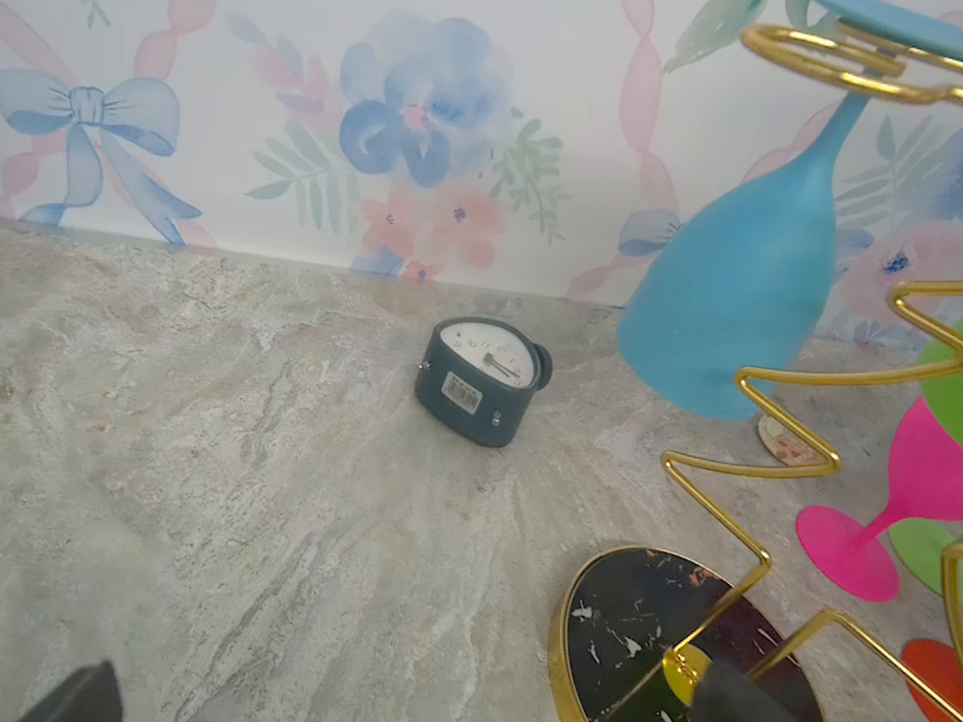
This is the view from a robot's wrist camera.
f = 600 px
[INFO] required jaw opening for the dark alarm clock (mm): 82
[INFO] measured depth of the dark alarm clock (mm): 434
